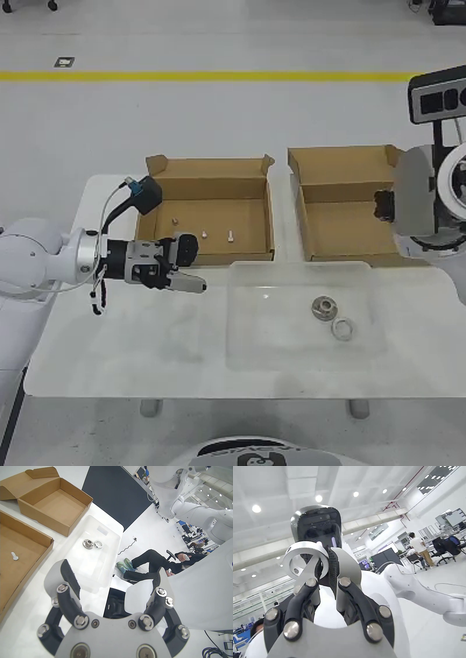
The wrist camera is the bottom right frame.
Ranking pixel (x=304, y=477) and pixel (x=380, y=472) by depth, the farther comes out as pixel (x=380, y=472).
The z-distance from the camera to pixel (x=377, y=546) is 7.32 m.
Between pixel (x=277, y=514) and pixel (x=363, y=620), the distance is 4.81 m.
Taking depth into account, pixel (x=380, y=472) and pixel (x=304, y=477) are 3.16 m apart.
As the crow flies, pixel (x=388, y=627) to pixel (x=243, y=604) is 8.44 m.
Pixel (x=363, y=620) and pixel (x=277, y=514) differ in depth, and the closer of them is pixel (x=363, y=620).
The camera's distance to pixel (x=388, y=627) comes out to 0.07 m.
The scene depth at pixel (x=243, y=604) is 5.42 m.
